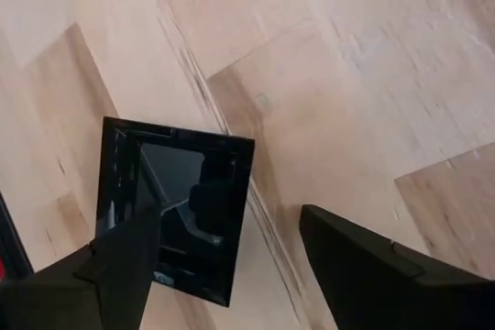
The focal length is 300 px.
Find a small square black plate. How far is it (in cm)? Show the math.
Location: (174, 169)
Endpoints: (156, 281), (179, 129)
Apparent size = √((179 - 156)² + (281 - 129)²) = 154 px
Physical size ≈ 6.2 cm
Depth = focal length · physical size / apparent size = 300 · 6.2 / 154 = 12.1 cm
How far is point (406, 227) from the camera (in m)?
0.100
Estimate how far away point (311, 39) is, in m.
0.104
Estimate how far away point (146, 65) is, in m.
0.129
